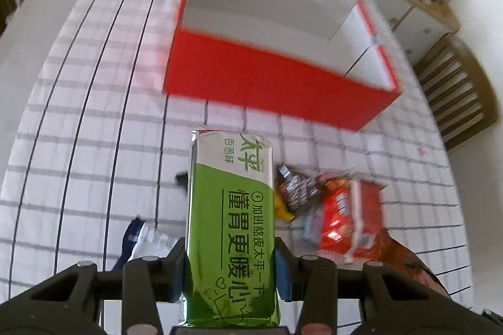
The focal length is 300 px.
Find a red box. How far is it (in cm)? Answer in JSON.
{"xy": [264, 37], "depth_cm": 42.8}
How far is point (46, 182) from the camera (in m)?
0.25
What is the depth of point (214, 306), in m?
0.11
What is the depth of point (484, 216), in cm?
80.0
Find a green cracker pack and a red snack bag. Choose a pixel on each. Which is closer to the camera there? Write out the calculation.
Green cracker pack: at (229, 221), depth ~ 12.3 cm
Red snack bag: at (352, 210), depth ~ 28.4 cm
Depths: 12.3 < 28.4
Answer: green cracker pack
